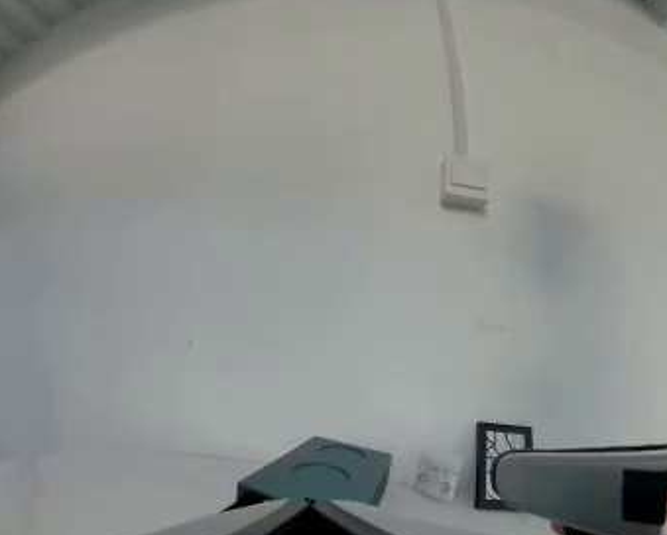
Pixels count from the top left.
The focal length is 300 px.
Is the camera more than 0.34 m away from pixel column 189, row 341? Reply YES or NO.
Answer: YES
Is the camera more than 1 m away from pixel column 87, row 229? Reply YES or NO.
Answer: NO
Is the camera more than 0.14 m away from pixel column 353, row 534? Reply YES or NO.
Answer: NO
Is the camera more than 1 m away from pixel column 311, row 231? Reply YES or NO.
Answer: NO
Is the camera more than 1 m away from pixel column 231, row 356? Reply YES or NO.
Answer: NO
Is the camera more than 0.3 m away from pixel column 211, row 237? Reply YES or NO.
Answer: YES
